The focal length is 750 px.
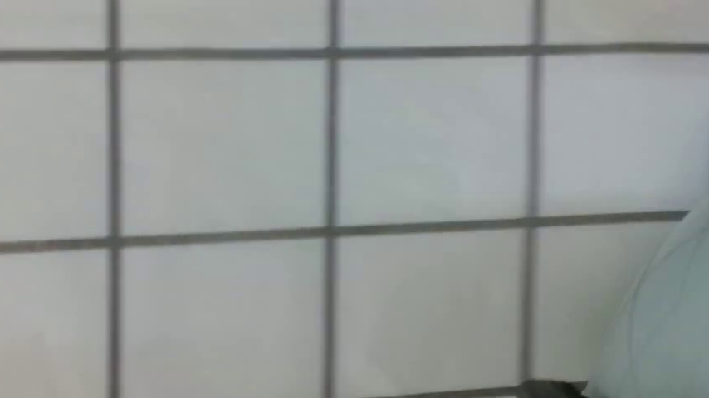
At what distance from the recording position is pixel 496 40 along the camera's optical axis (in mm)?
170

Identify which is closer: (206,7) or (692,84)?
(206,7)

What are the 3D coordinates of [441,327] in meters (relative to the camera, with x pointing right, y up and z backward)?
(0.020, -0.029, -0.169)

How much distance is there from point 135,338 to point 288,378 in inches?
1.34

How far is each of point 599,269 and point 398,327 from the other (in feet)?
0.160

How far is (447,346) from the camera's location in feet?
0.554

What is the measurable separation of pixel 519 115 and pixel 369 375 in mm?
67

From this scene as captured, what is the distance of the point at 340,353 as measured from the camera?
0.164m

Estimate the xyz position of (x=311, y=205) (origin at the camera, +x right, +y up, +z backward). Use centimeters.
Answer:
(-0.9, -0.1, -16.2)

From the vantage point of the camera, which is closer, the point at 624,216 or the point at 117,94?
the point at 117,94

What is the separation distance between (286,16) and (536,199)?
6.9 centimetres

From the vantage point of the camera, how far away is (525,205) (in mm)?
172

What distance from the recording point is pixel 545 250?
0.173m

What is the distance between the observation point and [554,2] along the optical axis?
172 millimetres

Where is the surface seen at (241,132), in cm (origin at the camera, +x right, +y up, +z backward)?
(-2.4, 1.4, -15.9)

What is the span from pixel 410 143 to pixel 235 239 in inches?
1.72

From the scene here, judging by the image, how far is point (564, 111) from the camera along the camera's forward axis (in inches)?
6.83

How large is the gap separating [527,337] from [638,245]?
0.111 feet

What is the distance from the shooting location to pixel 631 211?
0.581ft

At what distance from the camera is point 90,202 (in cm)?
15.3

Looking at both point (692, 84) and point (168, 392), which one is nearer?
point (168, 392)
